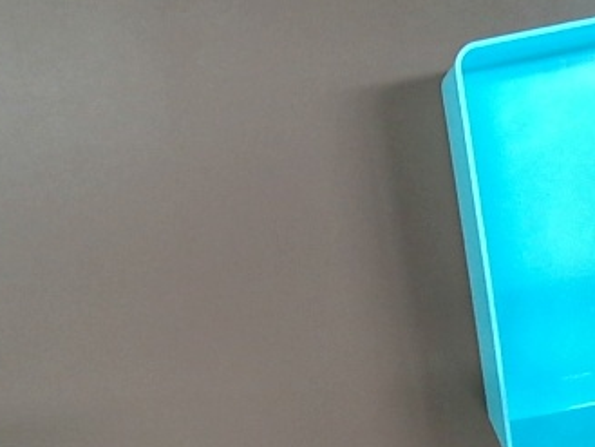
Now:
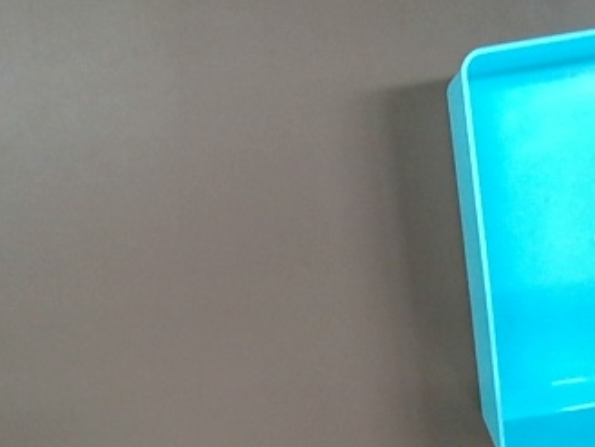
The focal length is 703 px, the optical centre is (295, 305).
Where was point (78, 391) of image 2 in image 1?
[76, 404]
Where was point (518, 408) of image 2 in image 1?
[524, 407]
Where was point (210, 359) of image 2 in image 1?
[209, 367]
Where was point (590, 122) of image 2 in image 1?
[589, 112]
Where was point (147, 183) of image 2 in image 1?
[138, 190]
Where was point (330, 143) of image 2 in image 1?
[323, 143]
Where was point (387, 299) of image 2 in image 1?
[387, 300]
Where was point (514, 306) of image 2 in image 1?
[517, 304]
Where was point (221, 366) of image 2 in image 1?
[220, 374]
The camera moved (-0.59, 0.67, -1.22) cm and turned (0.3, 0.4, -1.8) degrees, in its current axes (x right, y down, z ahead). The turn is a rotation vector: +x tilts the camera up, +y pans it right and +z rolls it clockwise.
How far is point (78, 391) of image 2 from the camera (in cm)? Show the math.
In image 1: (76, 404)
Lens distortion: small
Corrected for the turn = (76, 404) rotated by (-0.3, -0.4, 1.8) degrees = (67, 401)
Shift in x = 67 - 78 = -11 px
Pixels from centre = 67 - 295 = -228 px
Depth = (focal length * move right - pixels from centre * move ahead) / shift = (703 * (-0.59) - (-228) * (-1.22)) / (-11) = (-414.77 - 278.16) / (-11) = -692.93 / (-11) = 63.0 cm
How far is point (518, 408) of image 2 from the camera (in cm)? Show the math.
In image 1: (524, 407)
Lens distortion: small
Corrected for the turn = (524, 407) rotated by (-0.3, -0.4, 1.8) degrees = (515, 418)
Shift in y = 418 - 408 = 10 px
Pixels from centre = 418 - 305 = 113 px
Depth = (focal length * move down - pixels from centre * move ahead) / shift = (703 * 0.67 - 113 * (-1.22)) / 10 = (471.01 - (-137.86)) / 10 = 608.87 / 10 = 60.9 cm
